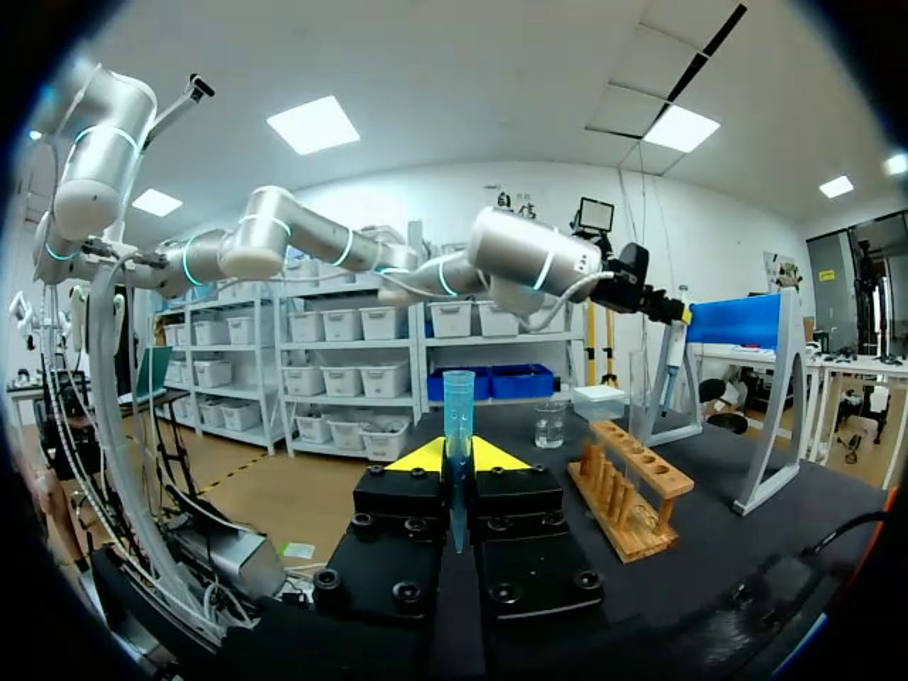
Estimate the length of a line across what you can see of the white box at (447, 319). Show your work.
Physical size ≈ 25.4 cm
Edges: (432, 319), (470, 319)
Apparent size = 470 − 432 = 38 px
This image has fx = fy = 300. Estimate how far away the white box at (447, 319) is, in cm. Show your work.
Distance = focal length × physical size / apparent size = 300 × 25.4 / 38 = 200.5 cm
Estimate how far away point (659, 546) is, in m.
0.193
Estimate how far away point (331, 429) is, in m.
2.063
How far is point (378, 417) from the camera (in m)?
2.261
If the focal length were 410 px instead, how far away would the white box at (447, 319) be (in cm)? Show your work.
Distance = focal length × physical size / apparent size = 410 × 25.4 / 38 = 274.1 cm
